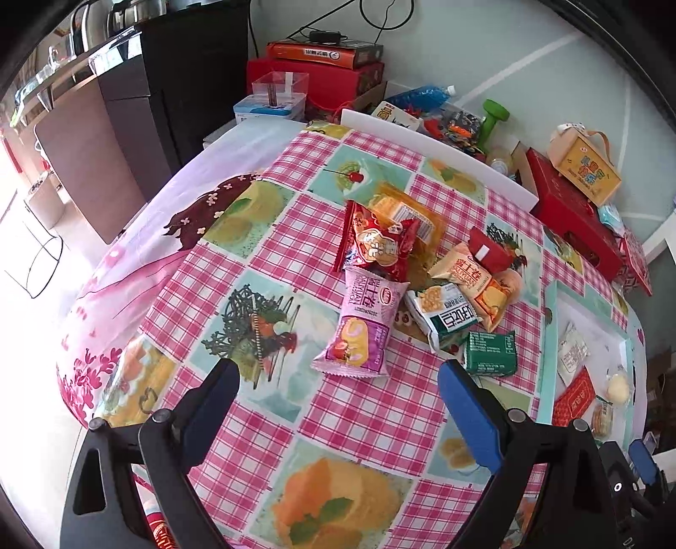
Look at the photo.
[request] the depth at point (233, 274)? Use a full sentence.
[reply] Measured from the camera, point (233, 274) is 0.260 m away.
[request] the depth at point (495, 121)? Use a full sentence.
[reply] Measured from the camera, point (495, 121) is 0.464 m away.
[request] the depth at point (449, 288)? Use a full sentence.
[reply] Measured from the camera, point (449, 288) is 0.252 m away.
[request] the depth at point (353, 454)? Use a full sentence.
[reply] Measured from the camera, point (353, 454) is 0.194 m away.
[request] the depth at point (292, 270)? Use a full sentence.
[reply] Measured from the camera, point (292, 270) is 0.268 m away.
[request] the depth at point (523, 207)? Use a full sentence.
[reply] Measured from the camera, point (523, 207) is 0.379 m away.
